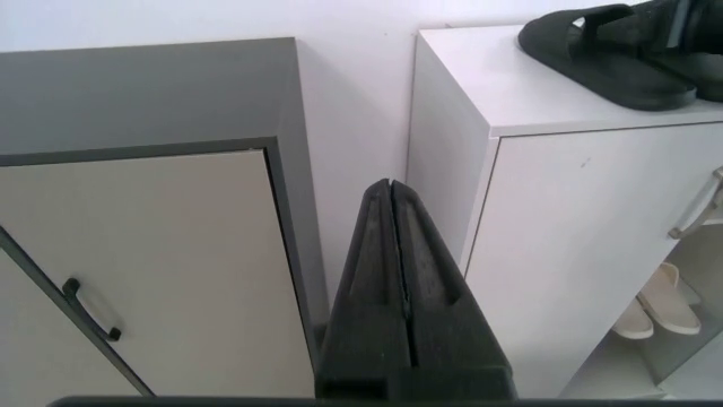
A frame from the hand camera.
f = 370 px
Which one's further back, the spot at pixel [704, 285] or the spot at pixel [590, 32]? Format: JSON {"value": "spot at pixel [704, 285]"}
Which one's further back, the spot at pixel [328, 211] or the spot at pixel [690, 74]? Format: JSON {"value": "spot at pixel [328, 211]"}
Please report the distance between the lens and the spot at pixel [708, 366]. (in metres) Format: JSON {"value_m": 0.589}
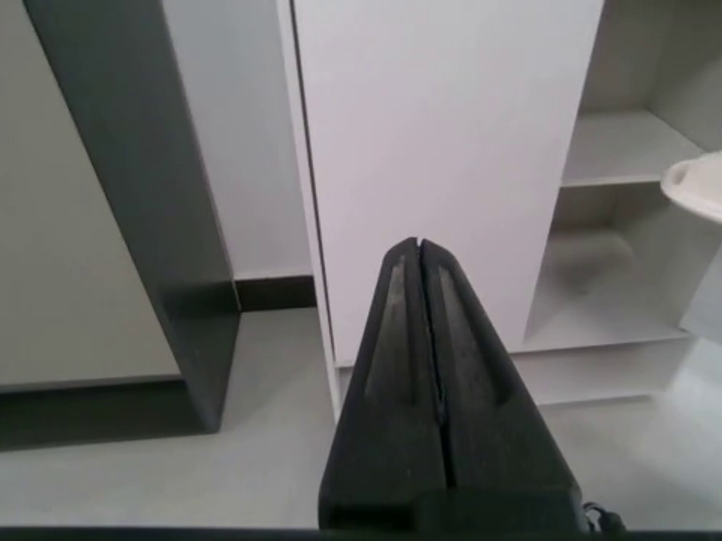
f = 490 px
Which one's further back, the spot at pixel [372, 51] or the spot at pixel [543, 295]? Format: JSON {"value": "spot at pixel [543, 295]"}
Which one's further back, the spot at pixel [247, 439] or the spot at pixel [537, 235]? Format: JSON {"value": "spot at pixel [247, 439]"}
Please report the distance between the lens and the spot at pixel [98, 454]. (in metres) Format: JSON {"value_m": 0.646}
